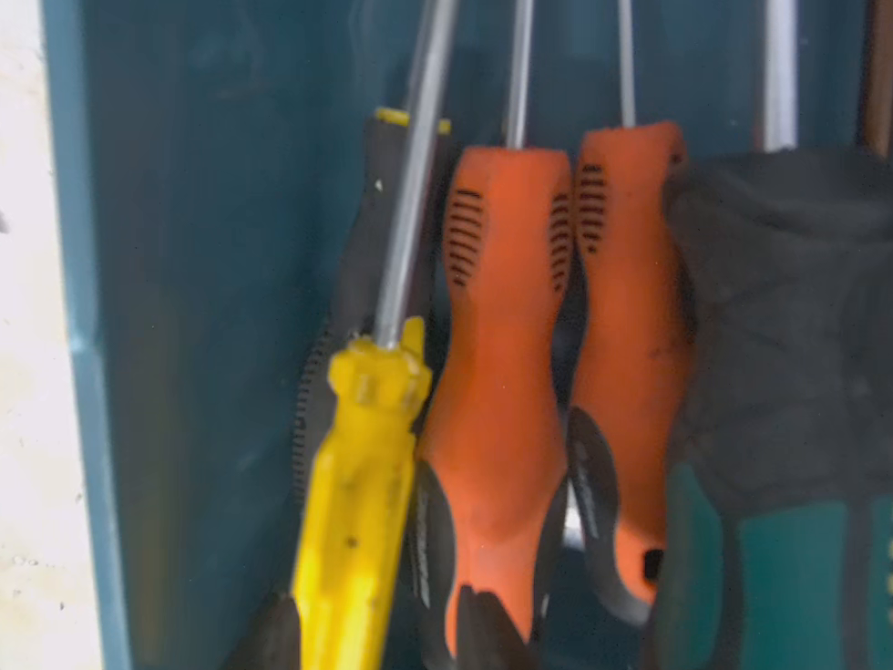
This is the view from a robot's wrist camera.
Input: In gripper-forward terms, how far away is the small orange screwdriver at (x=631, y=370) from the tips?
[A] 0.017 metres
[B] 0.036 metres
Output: A
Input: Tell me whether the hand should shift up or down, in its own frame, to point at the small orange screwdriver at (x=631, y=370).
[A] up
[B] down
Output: A
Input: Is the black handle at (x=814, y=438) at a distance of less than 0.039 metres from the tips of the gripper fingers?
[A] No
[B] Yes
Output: A
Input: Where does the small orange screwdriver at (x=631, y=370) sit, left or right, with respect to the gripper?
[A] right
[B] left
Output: A
